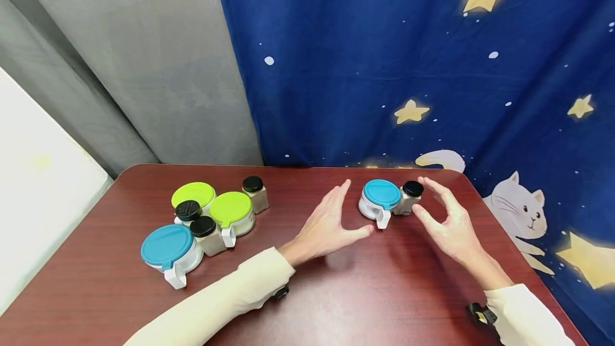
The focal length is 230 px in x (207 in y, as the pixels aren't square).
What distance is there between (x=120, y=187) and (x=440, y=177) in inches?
35.62

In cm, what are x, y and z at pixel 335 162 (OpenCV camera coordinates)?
(6.5, -3.3, 67.6)

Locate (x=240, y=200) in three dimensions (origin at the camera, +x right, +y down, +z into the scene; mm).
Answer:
(-154, 66, 480)

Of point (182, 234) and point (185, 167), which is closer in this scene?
point (182, 234)

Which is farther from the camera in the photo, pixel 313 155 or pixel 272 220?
pixel 313 155

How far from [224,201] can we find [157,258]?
0.153 meters

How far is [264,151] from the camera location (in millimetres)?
626

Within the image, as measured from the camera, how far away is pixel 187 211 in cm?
41.8

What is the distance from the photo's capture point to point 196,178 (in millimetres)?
609

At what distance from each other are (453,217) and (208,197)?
18.32 inches

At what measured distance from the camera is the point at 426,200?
0.511 metres

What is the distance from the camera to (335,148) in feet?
2.045

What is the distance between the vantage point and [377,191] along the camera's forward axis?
0.518 m

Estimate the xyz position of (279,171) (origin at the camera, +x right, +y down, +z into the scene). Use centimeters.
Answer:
(-10.0, -0.2, 66.0)

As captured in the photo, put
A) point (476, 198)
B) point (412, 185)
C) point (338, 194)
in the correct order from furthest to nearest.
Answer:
point (476, 198) → point (412, 185) → point (338, 194)

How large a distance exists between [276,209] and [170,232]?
224mm

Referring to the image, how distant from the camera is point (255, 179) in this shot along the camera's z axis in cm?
50.5

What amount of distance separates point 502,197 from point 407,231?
0.844 feet

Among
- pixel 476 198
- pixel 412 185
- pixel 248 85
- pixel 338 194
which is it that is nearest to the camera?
pixel 338 194

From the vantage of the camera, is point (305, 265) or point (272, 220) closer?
point (305, 265)

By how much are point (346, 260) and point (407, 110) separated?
403 millimetres

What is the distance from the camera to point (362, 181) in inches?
25.47

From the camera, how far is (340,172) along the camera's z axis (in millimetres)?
679
